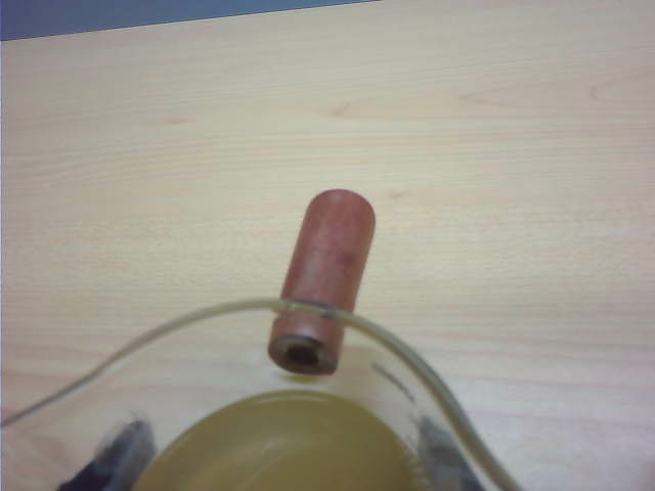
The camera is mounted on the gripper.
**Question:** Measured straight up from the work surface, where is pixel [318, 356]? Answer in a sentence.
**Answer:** Relative to the work surface, the height of pixel [318, 356] is 40mm.

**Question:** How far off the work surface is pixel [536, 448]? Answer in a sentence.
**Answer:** Measured up from the work surface, pixel [536, 448] is at 0mm.

